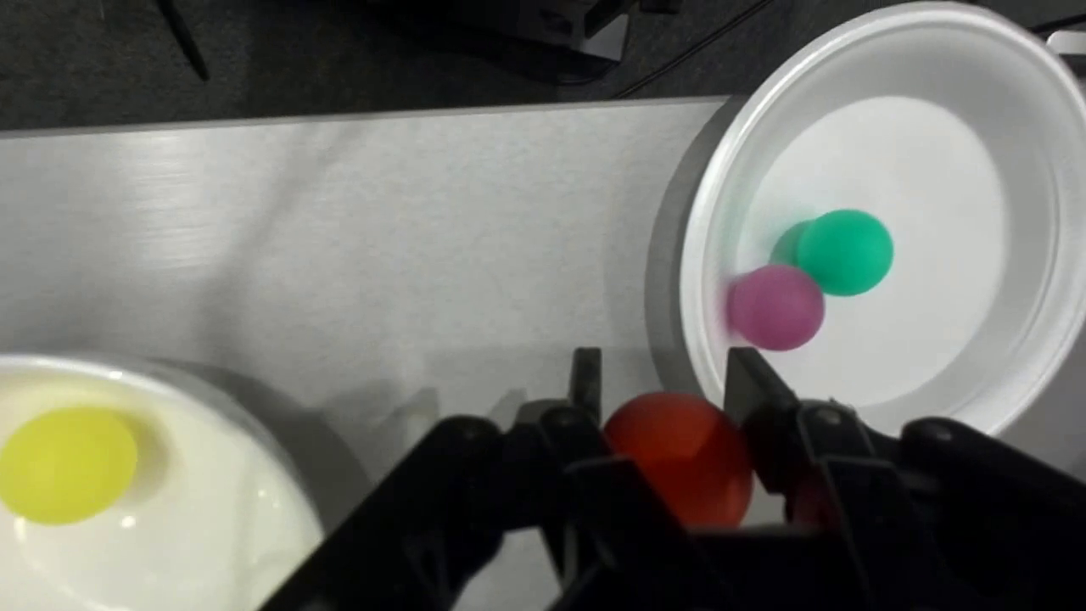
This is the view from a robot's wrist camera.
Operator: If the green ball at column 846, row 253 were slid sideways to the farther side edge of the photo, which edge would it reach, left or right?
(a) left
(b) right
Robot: (a) left
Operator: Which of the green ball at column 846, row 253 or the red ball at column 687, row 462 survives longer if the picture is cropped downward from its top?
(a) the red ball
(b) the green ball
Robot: (a) the red ball
